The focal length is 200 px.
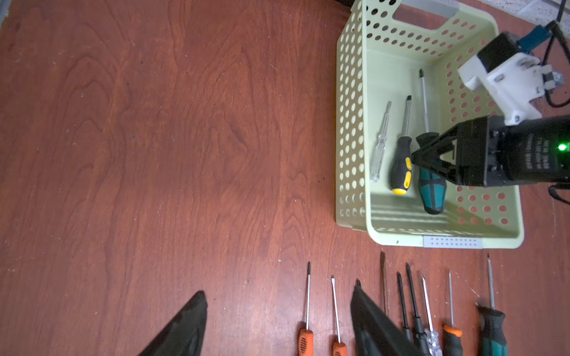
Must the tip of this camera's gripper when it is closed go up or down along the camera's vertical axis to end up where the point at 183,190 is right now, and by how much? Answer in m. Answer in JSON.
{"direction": "up", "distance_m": 0.040}

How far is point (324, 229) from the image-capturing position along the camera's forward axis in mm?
272

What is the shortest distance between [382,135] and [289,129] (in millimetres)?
147

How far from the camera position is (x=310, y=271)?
259mm

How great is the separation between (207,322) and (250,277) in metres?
0.06

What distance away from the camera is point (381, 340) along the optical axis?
0.07 meters

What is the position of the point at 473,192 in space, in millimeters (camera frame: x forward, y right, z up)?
(283, 273, -16)

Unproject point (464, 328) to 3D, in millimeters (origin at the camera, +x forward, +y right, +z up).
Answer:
(295, 272, -206)

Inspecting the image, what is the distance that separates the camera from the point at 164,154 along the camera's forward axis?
247mm

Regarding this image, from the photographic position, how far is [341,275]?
26.8 centimetres

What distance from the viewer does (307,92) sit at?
300 mm

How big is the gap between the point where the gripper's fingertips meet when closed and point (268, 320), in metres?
0.18

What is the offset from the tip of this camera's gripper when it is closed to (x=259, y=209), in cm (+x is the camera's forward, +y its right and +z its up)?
(16.4, -2.9, 1.5)

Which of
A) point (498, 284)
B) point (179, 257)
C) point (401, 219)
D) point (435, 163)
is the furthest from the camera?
point (498, 284)

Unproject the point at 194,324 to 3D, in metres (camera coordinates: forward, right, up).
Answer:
(0.074, -0.032, -0.050)

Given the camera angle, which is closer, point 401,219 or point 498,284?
point 401,219

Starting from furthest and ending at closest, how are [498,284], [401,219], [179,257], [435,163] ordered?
1. [498,284]
2. [401,219]
3. [435,163]
4. [179,257]

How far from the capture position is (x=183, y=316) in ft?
0.23

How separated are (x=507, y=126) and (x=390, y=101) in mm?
145

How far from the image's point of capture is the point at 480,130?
21.0 centimetres

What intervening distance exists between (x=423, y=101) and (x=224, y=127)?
327mm

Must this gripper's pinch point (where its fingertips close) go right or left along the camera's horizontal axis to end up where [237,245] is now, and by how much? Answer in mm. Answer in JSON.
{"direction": "left", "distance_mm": 55}

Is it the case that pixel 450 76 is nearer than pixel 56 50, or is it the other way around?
pixel 56 50

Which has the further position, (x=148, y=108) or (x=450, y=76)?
(x=450, y=76)

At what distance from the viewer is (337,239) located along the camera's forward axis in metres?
0.27

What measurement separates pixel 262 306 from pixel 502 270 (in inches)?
15.36

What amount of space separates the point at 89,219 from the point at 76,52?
0.19 meters
